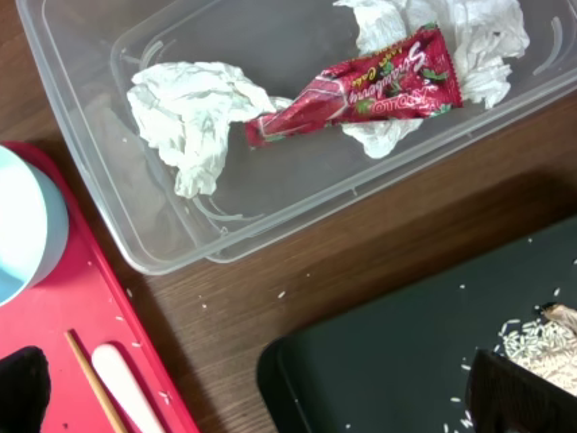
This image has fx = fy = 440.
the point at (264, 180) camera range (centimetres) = 31.1
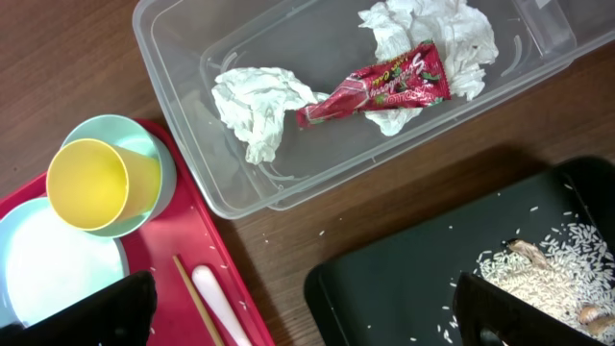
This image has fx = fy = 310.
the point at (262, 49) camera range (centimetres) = 32.4
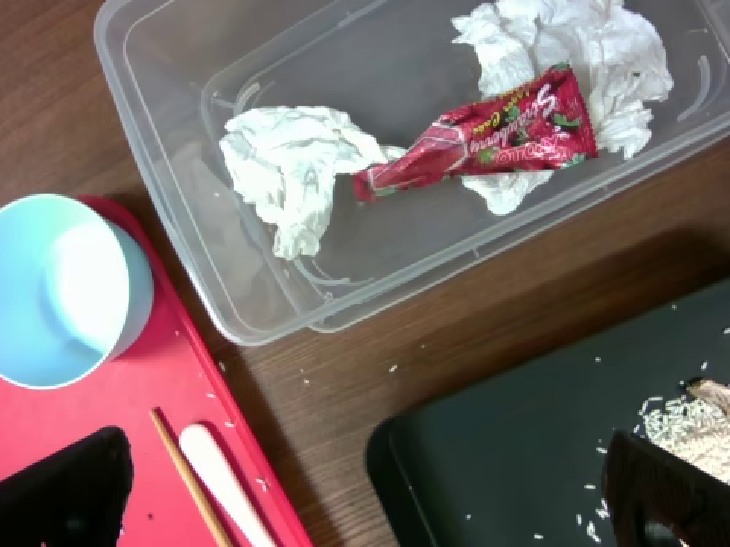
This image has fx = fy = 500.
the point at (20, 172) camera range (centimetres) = 35.8
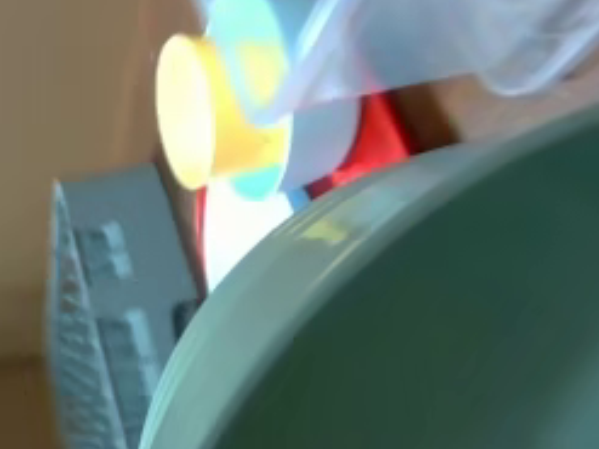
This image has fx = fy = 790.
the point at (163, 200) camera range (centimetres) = 76.2
